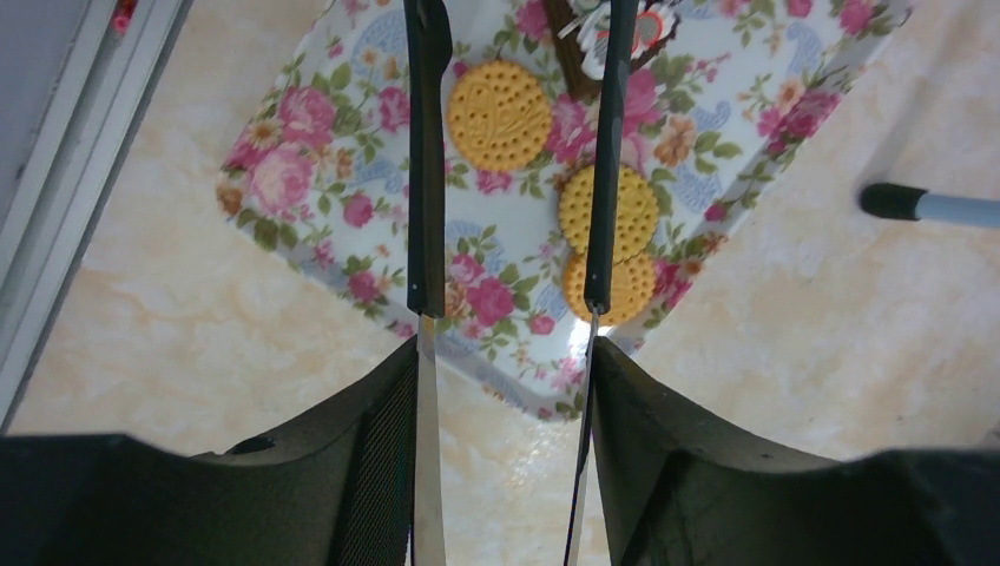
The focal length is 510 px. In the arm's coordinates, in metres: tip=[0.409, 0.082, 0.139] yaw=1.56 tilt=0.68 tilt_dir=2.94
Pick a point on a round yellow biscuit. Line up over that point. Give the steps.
Round yellow biscuit: pixel (498, 103)
Where the gripper would land: (473, 276)
Error right in the image ≈ 0.010 m
Error up in the image ≈ 0.082 m
Image right, in the arm's axes = (cos(yaw), sin(yaw)) = (cos(1.56), sin(1.56)) = (0.011, 1.000)
Image up, in the arm's axes = (-sin(yaw), cos(yaw)) = (-1.000, 0.011)
Move = error right × image right + error up × image up = 0.010 × (0.011, 1.000) + 0.082 × (-1.000, 0.011) = (-0.082, 0.011) m
Target = tip + move = (0.409, 0.082) + (-0.082, 0.011) = (0.327, 0.093) m
Distance to move = √((-0.082)² + 0.011²) = 0.083 m
Lined up before moving (within 0.02 m)? 0.083 ≥ 0.02, so no
